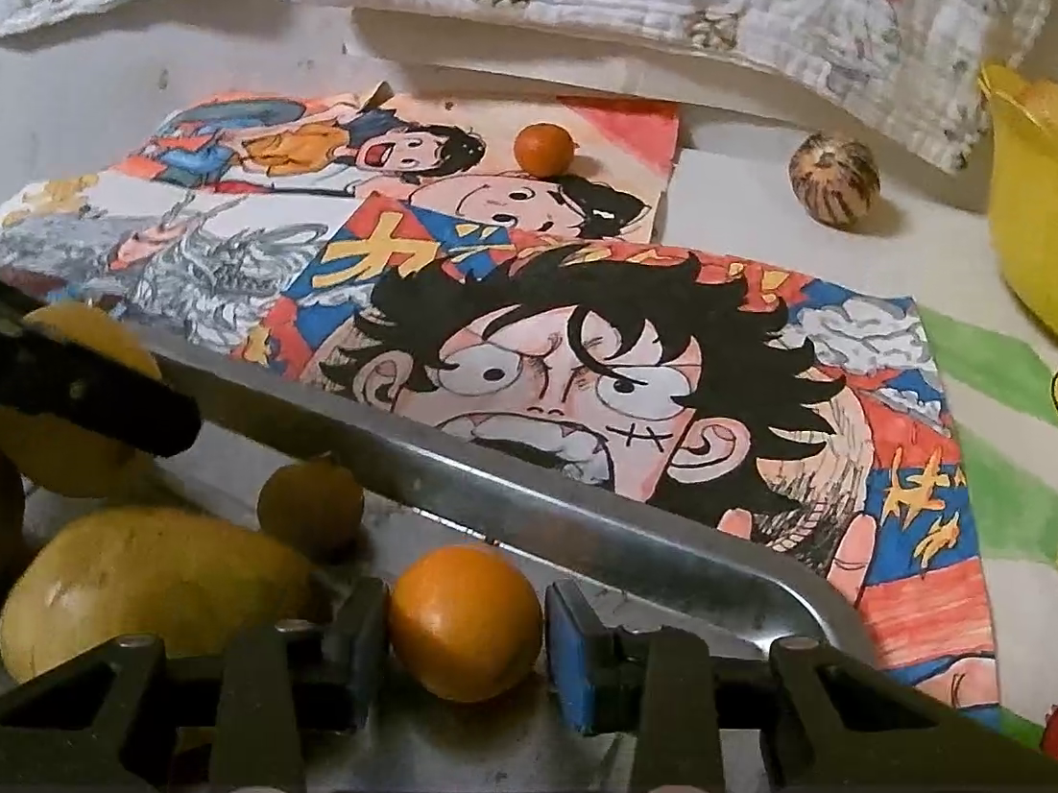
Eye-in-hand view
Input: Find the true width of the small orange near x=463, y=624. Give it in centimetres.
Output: 2.9
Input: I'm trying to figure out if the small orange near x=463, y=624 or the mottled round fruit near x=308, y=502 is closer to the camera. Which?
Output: small orange
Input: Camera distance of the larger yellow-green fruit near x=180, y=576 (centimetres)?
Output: 12.7
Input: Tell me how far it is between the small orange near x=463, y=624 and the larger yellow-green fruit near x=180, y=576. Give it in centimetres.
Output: 5.5
